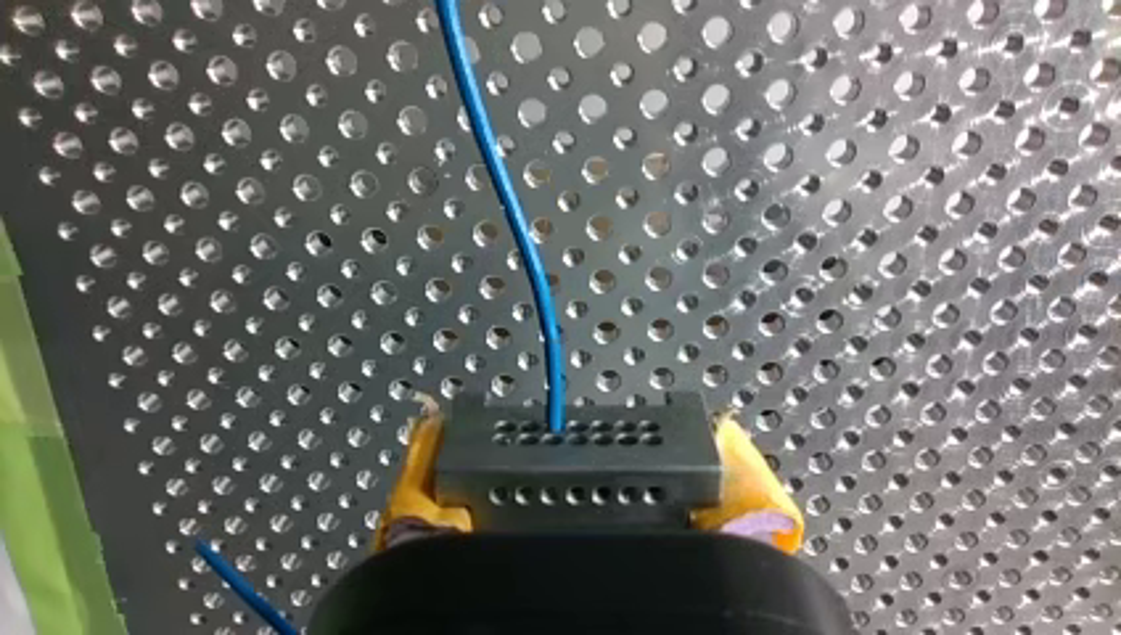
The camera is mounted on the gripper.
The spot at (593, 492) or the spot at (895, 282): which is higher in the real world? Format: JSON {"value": "spot at (593, 492)"}
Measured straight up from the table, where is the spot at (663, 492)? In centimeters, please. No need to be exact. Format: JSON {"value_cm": 17}
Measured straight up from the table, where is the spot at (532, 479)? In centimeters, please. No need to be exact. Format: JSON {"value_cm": 17}
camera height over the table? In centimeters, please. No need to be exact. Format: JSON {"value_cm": 27}
